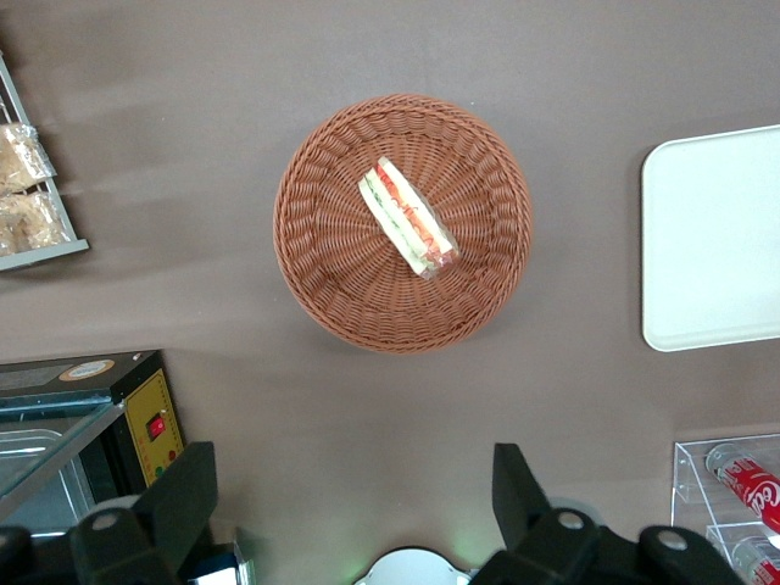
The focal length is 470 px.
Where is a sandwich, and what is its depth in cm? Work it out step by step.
Location: (405, 218)
Endpoints: (385, 233), (427, 202)
Span in the image = sqrt((427 - 385)^2 + (233 - 202)^2) = 52 px
Actual span ≈ 5.4 cm
Distance = focal length * actual span / span in the image = 470 * 5.4 / 52 = 48.8 cm
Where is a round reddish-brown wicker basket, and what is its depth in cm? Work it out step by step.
Location: (319, 250)
Endpoints: (273, 224), (531, 224)
Span in the image = 531 - 273 = 258 px
Actual span ≈ 29.1 cm
Distance = focal length * actual span / span in the image = 470 * 29.1 / 258 = 53.0 cm
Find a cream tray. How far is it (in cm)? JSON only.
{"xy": [719, 238], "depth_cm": 58.2}
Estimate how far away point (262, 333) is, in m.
0.63
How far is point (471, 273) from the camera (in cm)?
59.0
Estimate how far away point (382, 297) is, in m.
0.60
